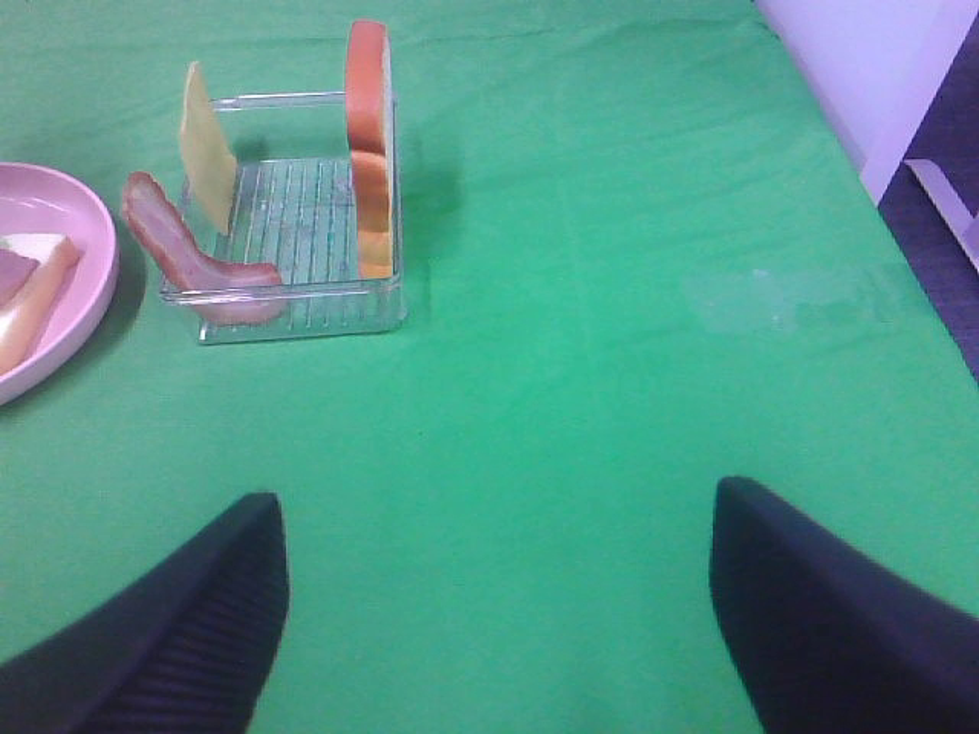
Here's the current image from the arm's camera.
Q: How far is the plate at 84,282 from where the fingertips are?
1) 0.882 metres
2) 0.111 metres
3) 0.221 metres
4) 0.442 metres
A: 4
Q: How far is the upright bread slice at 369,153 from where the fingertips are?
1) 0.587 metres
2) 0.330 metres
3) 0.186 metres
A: 2
